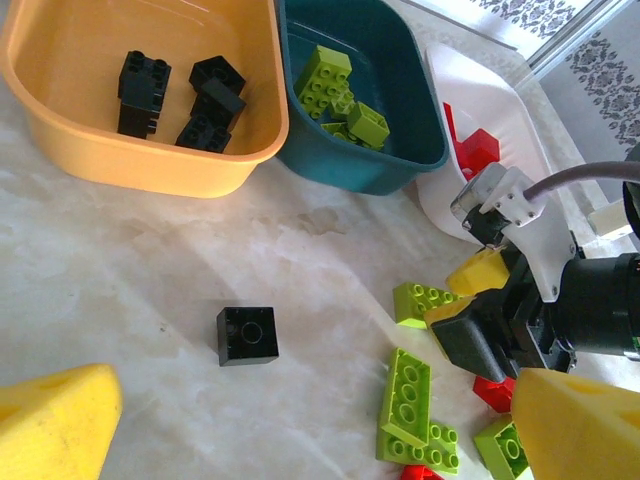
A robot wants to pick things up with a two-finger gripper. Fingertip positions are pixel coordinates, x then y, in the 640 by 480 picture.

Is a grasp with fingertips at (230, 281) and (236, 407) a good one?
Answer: Yes

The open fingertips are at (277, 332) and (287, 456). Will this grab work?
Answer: No

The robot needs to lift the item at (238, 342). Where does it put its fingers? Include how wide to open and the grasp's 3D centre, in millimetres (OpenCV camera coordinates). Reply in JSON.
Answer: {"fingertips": [[198, 341], [281, 338]], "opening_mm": 55, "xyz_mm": [-45, 61, 250]}

